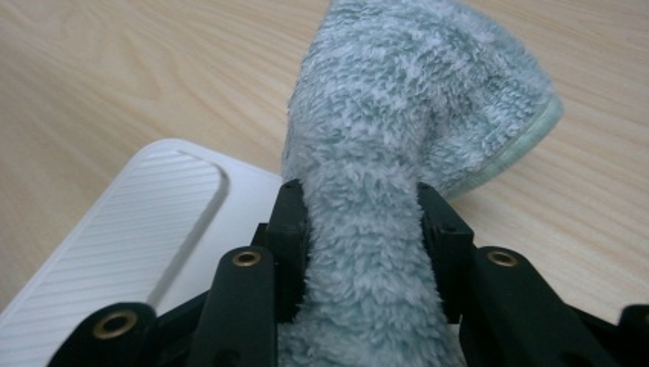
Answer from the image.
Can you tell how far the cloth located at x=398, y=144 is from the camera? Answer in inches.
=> 3.2 in
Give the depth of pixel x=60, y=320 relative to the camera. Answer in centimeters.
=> 11.1 cm
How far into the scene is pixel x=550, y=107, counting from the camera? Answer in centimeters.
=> 9.1 cm
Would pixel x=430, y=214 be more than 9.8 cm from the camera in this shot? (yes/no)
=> no
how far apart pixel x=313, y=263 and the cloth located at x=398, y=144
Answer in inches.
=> 1.4 in
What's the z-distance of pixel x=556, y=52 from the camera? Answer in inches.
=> 7.1 in
